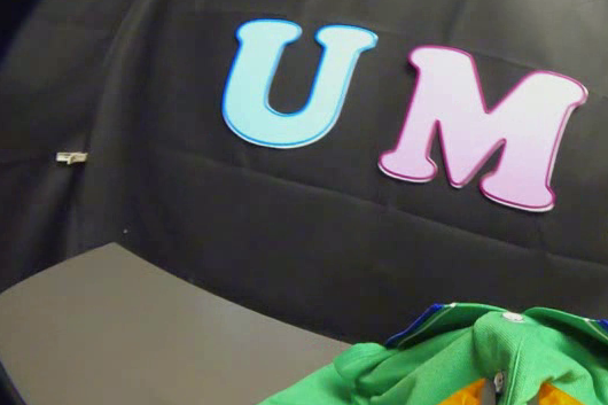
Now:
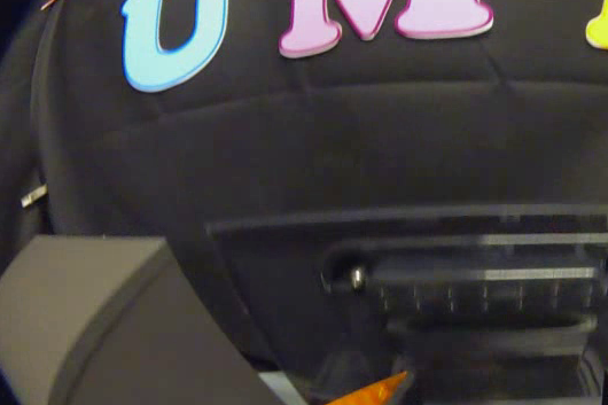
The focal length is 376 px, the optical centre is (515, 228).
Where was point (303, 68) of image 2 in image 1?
[393, 189]
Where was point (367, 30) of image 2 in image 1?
[457, 179]
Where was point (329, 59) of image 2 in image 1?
[418, 190]
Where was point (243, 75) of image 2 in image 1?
[337, 169]
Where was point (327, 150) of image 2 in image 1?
[388, 262]
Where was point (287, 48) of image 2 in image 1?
[385, 166]
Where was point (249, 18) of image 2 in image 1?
[360, 119]
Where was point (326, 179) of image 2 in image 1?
[377, 283]
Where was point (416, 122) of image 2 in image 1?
[468, 262]
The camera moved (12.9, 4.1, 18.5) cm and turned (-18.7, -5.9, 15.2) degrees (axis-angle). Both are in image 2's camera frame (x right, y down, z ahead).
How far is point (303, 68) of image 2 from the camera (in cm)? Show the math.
In image 1: (393, 189)
Lens distortion: too large to triangulate
Depth by eye ~ 47.7 cm
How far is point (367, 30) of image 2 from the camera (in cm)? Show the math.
In image 1: (457, 179)
Lens distortion: too large to triangulate
Depth by eye ~ 46.5 cm
